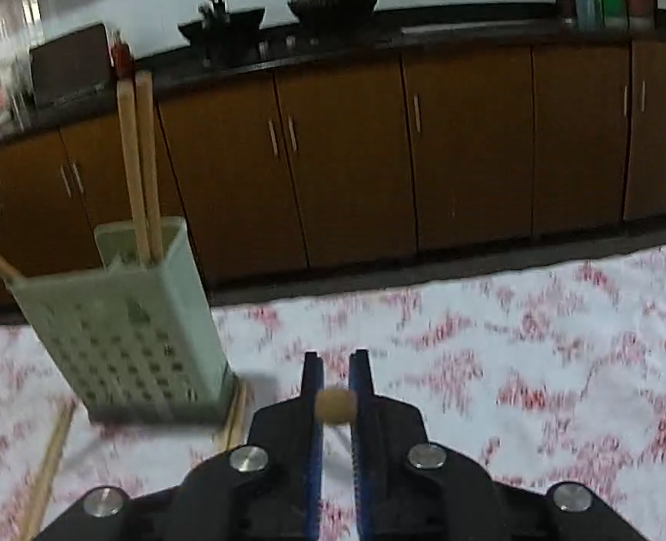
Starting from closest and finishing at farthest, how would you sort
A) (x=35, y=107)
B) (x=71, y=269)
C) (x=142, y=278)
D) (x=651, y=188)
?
(x=142, y=278) → (x=651, y=188) → (x=71, y=269) → (x=35, y=107)

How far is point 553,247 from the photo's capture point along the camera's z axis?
5.219ft

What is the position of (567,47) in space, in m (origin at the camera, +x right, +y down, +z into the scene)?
(0.739, -0.695, 1.233)

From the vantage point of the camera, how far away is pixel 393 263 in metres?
1.68

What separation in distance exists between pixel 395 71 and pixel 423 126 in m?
0.19

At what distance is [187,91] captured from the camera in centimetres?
132.3

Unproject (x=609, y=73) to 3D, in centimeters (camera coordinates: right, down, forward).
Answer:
(91.2, -63.9, 126.1)

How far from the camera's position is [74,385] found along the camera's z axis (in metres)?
0.33

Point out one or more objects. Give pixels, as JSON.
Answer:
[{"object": "dark counter", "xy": [415, 27]}]

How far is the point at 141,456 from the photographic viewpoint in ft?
1.03

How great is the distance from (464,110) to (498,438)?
1.26m

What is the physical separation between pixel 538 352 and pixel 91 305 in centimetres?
33.4

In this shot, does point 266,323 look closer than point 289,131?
Yes

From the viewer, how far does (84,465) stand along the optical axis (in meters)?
0.31

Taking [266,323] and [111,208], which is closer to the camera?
[266,323]

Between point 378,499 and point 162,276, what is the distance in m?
0.22

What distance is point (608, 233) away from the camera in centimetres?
160.4

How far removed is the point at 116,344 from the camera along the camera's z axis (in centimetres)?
29.7
